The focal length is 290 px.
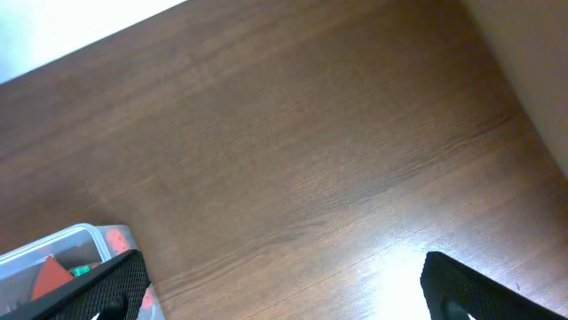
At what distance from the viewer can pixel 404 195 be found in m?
0.443

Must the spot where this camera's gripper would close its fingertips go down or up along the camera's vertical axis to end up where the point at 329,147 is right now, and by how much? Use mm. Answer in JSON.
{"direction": "up", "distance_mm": 54}

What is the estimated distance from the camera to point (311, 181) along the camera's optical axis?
444 mm

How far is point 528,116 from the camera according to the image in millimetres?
460

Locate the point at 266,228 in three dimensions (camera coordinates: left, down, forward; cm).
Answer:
(2.2, 10.4, 43.5)

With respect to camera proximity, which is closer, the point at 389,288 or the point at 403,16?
the point at 389,288

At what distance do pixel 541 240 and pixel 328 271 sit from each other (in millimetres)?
332

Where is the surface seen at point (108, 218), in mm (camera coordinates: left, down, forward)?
(262, 90, 434)

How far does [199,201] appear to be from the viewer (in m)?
0.439

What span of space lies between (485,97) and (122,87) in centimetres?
58.5

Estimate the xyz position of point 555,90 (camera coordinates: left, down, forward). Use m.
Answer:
(-0.393, -0.099, 0.410)

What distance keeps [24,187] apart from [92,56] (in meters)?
0.228

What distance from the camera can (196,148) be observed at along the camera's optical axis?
0.448 meters

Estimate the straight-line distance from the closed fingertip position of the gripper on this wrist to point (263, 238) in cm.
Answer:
35.0

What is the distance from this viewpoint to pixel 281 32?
0.472 m

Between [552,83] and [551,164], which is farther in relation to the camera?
[551,164]

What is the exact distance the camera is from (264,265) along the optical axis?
1.407 ft

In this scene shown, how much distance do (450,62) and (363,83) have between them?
5.90 inches

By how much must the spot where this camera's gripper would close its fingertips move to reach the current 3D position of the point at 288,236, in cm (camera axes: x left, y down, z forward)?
(-1.1, 8.2, 33.9)

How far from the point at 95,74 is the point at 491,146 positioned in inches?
25.34

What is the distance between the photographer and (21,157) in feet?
1.451

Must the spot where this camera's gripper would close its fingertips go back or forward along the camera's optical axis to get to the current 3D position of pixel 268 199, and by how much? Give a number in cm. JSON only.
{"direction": "forward", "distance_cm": 34.5}

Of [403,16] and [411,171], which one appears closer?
[411,171]

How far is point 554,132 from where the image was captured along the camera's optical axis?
43.7cm

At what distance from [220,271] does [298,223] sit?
13.6 centimetres
